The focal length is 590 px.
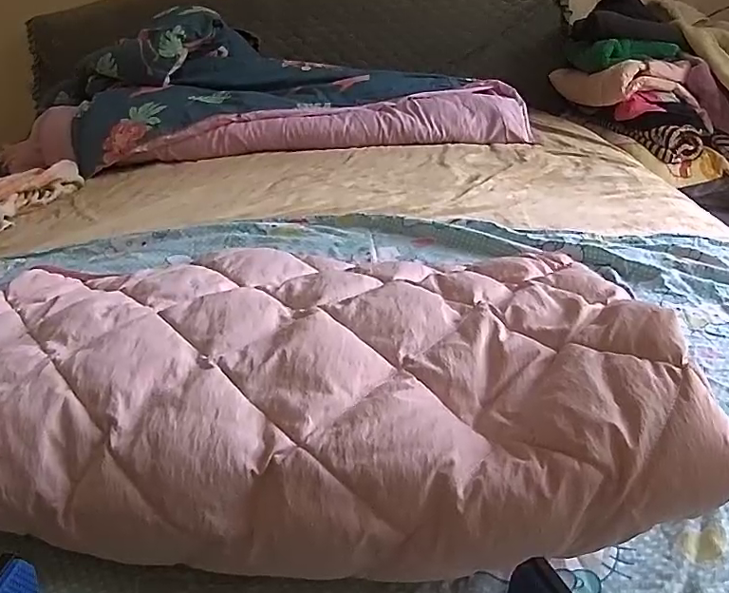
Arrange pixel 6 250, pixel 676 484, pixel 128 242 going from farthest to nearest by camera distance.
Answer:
pixel 6 250 > pixel 128 242 > pixel 676 484

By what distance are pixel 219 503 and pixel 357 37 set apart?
2.136 m

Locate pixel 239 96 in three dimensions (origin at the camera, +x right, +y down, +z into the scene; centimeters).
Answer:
(-32.0, -55.5, 150.8)

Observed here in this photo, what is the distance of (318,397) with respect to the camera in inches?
10.79

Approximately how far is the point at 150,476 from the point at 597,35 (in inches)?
79.33

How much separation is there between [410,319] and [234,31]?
1917 mm

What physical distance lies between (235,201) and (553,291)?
770 mm

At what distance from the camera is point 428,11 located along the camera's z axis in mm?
2045

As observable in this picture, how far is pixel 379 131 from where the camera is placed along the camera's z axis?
1430 mm

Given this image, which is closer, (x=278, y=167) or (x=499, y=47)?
(x=278, y=167)

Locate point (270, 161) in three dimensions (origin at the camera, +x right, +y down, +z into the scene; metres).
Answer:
(-0.217, -0.329, 1.370)

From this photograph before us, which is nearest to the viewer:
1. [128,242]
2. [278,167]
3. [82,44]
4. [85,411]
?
[85,411]

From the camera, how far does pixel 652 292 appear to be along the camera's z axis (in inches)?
24.07

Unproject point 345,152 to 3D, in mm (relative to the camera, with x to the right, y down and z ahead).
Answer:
(-37, -348, 1382)

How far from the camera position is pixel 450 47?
206.9cm

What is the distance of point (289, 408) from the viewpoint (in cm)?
26.8

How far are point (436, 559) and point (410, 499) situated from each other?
0.102 ft

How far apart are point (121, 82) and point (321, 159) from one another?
31.03 inches

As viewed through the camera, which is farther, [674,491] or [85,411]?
[85,411]

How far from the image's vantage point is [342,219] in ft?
2.724

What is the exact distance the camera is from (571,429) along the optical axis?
237 millimetres

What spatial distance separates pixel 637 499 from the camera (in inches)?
8.58

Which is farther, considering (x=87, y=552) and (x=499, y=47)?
(x=499, y=47)
